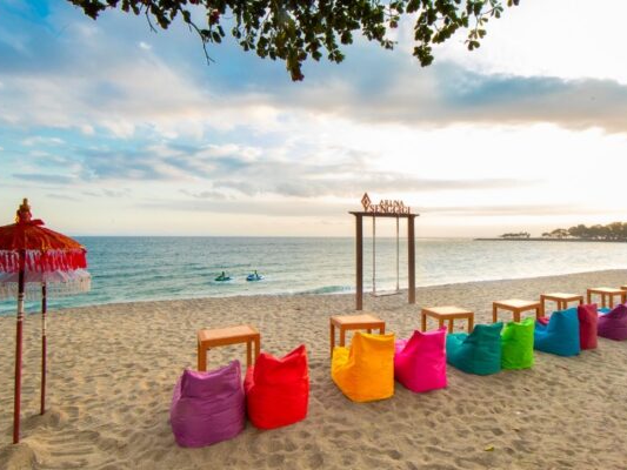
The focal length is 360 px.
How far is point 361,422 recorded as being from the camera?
11.5 ft

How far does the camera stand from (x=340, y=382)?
4138 millimetres

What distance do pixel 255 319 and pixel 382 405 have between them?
19.1 ft

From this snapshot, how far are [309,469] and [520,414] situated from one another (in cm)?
231

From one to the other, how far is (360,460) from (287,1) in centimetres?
390

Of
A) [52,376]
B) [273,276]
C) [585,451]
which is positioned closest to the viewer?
[585,451]

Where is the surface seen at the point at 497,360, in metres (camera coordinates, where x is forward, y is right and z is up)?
(4.55, 2.38, -1.62)

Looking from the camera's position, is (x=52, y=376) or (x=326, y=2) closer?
(x=326, y=2)

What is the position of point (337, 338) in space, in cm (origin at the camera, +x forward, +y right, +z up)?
(705, 48, -202)

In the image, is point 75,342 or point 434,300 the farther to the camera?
point 434,300

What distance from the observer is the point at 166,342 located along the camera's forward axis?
706cm

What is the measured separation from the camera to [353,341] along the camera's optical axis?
3945mm

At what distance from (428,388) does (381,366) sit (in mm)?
667

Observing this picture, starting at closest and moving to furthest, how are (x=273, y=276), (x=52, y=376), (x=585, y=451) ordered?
(x=585, y=451) → (x=52, y=376) → (x=273, y=276)

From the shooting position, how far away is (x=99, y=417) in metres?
3.89

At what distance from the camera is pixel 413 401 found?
388 centimetres

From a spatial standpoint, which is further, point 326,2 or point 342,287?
point 342,287

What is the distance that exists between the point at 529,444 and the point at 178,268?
115 feet

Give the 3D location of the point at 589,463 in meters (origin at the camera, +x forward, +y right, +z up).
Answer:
(2.82, 2.27, -1.88)

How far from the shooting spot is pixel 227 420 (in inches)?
129

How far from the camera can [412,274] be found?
10595mm

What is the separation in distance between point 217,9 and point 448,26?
7.02ft

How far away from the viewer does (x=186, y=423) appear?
125 inches
